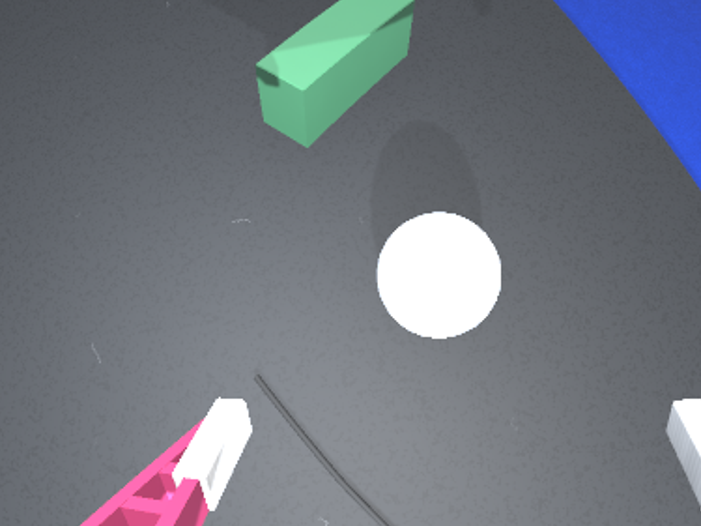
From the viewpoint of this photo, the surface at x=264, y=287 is 28.5 cm away.
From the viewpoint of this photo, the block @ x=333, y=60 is 29.2 cm away.
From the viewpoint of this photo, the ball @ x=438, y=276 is 22.8 cm away.
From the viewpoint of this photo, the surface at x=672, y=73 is 168.0 cm away.
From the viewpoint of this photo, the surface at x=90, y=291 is 28.4 cm away.
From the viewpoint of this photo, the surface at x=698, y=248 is 29.6 cm away.
